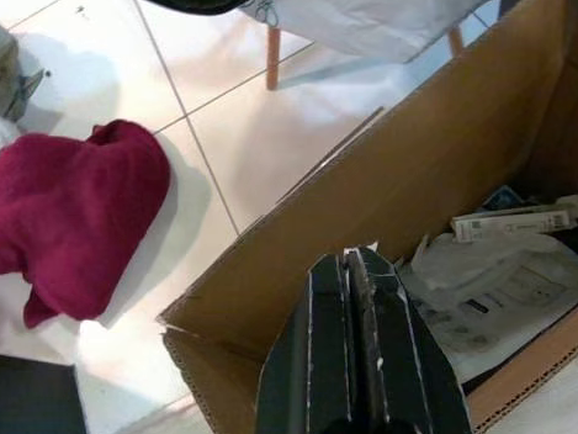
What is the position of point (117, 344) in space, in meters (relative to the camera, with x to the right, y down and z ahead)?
(-0.288, 0.215, 0.858)

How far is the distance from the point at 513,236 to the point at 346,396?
595mm

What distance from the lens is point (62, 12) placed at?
4.031 feet

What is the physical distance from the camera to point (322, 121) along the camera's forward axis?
36.21 inches

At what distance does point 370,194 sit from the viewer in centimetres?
43.4

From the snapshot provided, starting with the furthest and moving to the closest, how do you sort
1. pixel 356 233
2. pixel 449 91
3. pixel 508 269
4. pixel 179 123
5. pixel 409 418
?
pixel 179 123
pixel 508 269
pixel 356 233
pixel 449 91
pixel 409 418

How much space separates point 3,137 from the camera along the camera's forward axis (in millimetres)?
888

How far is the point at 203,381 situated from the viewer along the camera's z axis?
360 millimetres

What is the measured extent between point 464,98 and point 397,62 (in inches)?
13.87

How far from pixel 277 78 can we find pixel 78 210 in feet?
1.432

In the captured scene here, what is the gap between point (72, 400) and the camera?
80.9cm

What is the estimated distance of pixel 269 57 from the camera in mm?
922

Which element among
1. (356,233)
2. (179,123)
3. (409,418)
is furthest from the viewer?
(179,123)

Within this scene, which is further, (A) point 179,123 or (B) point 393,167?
(A) point 179,123

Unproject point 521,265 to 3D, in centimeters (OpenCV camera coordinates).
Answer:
(28.0, 5.8, 58.7)

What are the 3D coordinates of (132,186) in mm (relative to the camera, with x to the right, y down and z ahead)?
(-268, -53, 872)

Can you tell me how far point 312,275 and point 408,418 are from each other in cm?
3.2

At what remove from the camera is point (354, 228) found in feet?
1.506

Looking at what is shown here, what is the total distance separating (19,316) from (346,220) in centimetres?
73.9

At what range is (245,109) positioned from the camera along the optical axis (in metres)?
0.979

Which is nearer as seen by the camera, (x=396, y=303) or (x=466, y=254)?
(x=396, y=303)

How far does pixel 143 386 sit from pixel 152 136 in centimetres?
46.6

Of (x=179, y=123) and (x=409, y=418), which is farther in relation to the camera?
(x=179, y=123)
